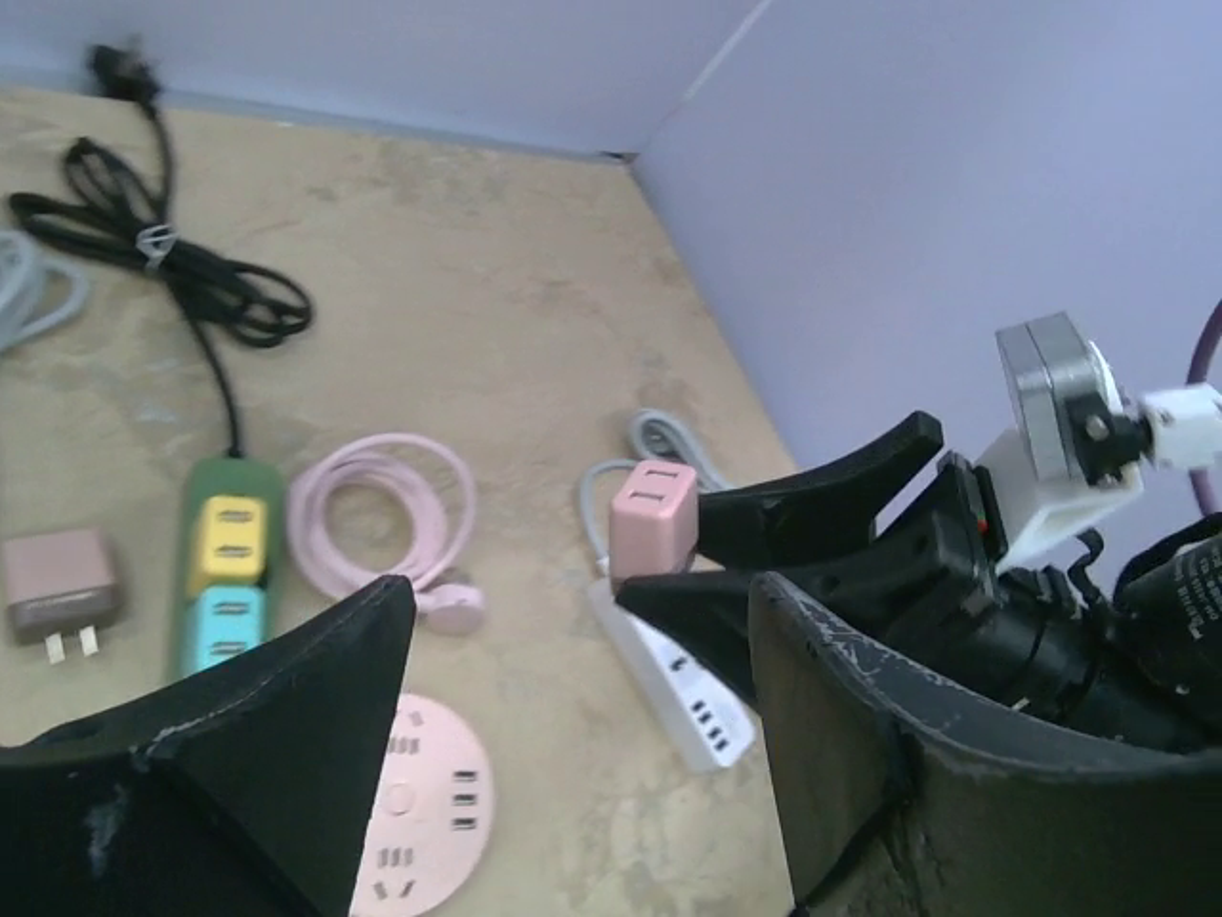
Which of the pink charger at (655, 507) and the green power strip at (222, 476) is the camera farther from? green power strip
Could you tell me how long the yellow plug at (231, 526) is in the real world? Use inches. 1.7
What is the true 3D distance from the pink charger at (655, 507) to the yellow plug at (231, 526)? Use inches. 8.2
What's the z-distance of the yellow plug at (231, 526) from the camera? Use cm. 34.5
